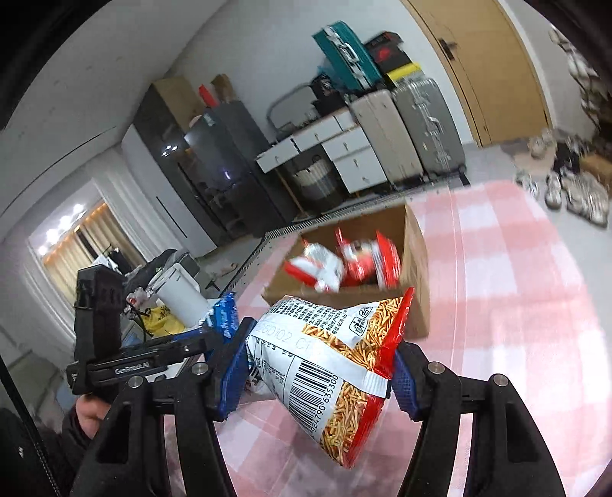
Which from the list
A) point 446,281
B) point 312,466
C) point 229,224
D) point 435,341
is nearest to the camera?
point 312,466

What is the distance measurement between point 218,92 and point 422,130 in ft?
7.522

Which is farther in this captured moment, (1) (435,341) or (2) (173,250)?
(2) (173,250)

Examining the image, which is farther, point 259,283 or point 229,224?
point 229,224

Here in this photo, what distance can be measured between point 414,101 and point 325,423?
75.26 inches

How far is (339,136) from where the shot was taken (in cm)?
174.8

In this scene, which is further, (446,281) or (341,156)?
(341,156)

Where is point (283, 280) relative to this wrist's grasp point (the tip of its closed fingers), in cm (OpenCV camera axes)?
(-5.3, -1.1, 23.2)

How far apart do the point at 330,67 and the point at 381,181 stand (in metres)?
1.158

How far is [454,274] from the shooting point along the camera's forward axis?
31.6 centimetres

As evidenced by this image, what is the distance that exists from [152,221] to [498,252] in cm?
417.1

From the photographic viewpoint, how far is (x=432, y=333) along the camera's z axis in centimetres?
26.6

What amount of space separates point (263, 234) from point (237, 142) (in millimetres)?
1160

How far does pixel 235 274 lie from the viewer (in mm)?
2300

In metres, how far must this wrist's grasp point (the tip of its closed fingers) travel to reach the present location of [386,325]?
0.042

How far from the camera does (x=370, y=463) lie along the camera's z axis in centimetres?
17.6

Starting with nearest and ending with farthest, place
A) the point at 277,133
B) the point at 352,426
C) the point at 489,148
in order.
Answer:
1. the point at 352,426
2. the point at 489,148
3. the point at 277,133

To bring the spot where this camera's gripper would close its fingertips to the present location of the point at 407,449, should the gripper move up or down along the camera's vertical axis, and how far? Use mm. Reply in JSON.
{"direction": "down", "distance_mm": 152}

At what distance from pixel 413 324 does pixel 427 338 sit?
32 mm

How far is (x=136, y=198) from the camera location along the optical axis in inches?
114.19

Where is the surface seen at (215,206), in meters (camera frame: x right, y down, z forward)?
(-1.351, -0.773, 2.850)

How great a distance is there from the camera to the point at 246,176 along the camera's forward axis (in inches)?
90.20

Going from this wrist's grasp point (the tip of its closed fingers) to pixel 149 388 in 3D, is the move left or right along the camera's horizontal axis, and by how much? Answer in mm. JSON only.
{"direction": "left", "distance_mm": 63}

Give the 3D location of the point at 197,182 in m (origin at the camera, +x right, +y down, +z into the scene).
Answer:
(-1.555, -1.066, 2.660)

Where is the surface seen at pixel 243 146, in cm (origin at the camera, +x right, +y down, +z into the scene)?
(-76.8, -122.5, 214.0)

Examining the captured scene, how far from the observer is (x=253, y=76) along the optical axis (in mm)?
1895

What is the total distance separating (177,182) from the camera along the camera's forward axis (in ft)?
9.066
